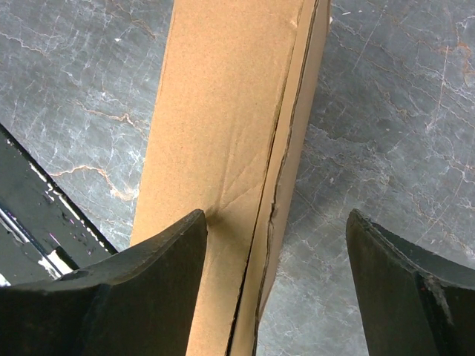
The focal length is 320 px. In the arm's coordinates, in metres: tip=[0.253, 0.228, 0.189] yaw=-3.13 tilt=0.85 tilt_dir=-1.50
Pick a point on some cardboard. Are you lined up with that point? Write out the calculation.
Cardboard: at (245, 47)
Spot straight below the gripper: (276, 215)
Gap right in the picture ≈ -0.013 m
Gap up in the picture ≈ 0.076 m
Picture right, in the arm's axes = (cos(yaw), sin(yaw)) = (cos(-3.13), sin(-3.13)) = (-1.000, -0.012)
Picture up, in the arm's axes = (-sin(yaw), cos(yaw)) = (0.012, -1.000)
Move = gap right × picture right + gap up × picture up = -0.013 × (-1.000, -0.012) + 0.076 × (0.012, -1.000) = (0.014, -0.076) m
Target = tip + move = (0.253, 0.228) + (0.014, -0.076) = (0.267, 0.152) m
Length of the move = √(0.014² + (-0.076)²) = 0.077 m
Lined up (within 0.02 m)? 0.077 ≥ 0.02, so no
